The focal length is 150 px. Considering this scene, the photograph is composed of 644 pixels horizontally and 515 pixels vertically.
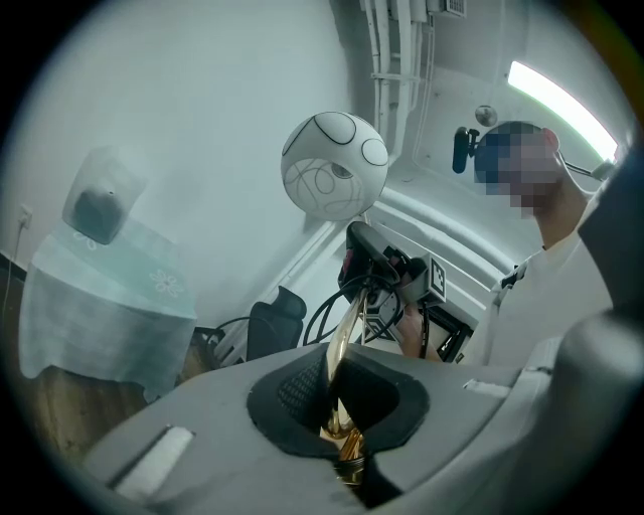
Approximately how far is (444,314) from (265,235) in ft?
6.717

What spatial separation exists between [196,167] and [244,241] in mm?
694

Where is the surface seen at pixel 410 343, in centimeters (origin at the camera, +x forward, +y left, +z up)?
(18.9, -12.6, -12.8)

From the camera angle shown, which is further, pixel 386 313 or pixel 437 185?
pixel 437 185

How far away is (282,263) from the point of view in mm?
1659

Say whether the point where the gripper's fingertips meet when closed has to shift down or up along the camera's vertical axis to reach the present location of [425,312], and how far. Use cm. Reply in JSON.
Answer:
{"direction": "down", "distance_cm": 3.4}

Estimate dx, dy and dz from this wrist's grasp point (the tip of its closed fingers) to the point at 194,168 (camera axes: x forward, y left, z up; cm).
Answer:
(54.4, 77.0, 57.8)

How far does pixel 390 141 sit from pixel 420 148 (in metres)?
0.542

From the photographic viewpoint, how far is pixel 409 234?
1252 millimetres

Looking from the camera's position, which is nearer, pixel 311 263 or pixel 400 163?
pixel 311 263

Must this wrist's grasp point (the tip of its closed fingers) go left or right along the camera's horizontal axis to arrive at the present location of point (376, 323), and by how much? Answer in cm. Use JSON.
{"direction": "right", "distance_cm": 6.9}

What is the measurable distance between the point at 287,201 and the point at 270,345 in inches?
48.03

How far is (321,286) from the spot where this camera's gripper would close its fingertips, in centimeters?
132.5

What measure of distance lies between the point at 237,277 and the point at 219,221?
0.597m

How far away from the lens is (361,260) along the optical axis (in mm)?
237

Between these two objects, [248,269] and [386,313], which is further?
[248,269]

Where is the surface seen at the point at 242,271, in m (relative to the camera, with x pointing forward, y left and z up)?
(1.356, 0.793, -0.134)

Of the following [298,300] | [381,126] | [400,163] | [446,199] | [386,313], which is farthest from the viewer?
[400,163]

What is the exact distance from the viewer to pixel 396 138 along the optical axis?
4.316 ft

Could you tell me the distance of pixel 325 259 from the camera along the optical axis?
1.391 m

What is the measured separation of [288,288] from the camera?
1.325 m

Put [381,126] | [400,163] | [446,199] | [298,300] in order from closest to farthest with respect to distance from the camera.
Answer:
[298,300] → [381,126] → [446,199] → [400,163]

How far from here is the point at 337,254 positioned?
1524mm

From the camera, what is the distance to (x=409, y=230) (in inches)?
48.71

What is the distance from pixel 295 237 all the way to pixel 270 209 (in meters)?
0.542

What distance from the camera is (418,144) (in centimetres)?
149.0

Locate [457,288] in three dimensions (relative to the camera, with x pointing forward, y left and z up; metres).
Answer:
(1.221, -1.334, -0.311)
